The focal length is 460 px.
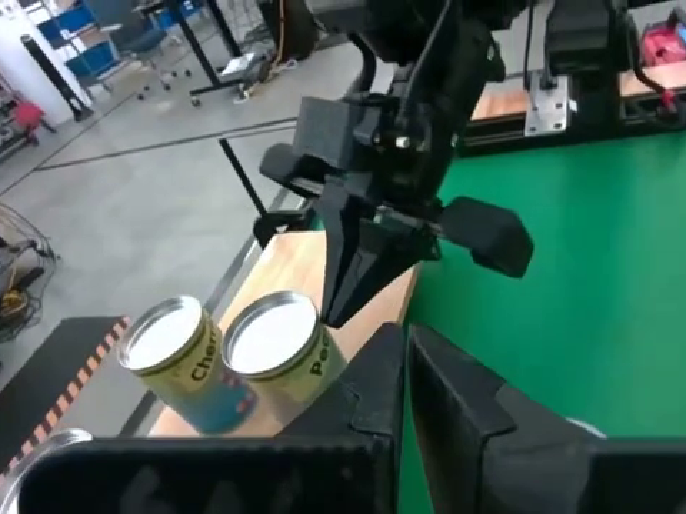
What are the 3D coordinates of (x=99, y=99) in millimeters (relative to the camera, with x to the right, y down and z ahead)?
(-3029, -1968, 5878)

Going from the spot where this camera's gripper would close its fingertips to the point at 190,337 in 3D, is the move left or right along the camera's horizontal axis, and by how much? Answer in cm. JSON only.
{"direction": "left", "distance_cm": 12.0}

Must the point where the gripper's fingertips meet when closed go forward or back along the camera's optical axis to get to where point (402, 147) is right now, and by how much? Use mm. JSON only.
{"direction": "forward", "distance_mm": 135}

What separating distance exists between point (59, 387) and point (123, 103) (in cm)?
441.4

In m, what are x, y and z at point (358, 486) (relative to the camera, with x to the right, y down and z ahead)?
(0.001, 0.018, 0.036)

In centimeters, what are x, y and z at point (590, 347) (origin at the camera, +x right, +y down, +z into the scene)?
(19.8, 7.3, 35.9)

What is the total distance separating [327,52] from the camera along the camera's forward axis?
165.92 inches

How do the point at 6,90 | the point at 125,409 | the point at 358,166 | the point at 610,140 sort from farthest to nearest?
the point at 6,90 > the point at 125,409 > the point at 610,140 > the point at 358,166

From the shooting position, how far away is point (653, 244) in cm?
41.0

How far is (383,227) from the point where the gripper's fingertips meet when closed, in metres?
0.173

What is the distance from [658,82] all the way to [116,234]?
120.69 inches

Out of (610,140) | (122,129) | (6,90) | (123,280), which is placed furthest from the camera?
(6,90)

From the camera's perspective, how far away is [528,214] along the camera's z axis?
501mm

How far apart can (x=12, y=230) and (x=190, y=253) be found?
5.543ft

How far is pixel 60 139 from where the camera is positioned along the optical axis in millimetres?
5326

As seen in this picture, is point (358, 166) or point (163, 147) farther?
point (163, 147)

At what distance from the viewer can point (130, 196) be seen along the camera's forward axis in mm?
3401

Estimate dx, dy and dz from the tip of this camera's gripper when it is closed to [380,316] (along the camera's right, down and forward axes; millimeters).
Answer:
(19, 33, 304)

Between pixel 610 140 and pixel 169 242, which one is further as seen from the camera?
pixel 169 242

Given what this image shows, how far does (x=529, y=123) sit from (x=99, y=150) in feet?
15.589

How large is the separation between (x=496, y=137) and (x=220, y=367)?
0.465 meters

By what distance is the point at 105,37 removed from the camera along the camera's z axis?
5535 millimetres

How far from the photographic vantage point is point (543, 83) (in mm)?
636

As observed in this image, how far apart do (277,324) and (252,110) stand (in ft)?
12.463

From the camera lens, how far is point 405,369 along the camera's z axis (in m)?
0.084

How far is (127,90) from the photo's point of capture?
5590 mm

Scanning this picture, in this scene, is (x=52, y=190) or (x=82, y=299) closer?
(x=82, y=299)
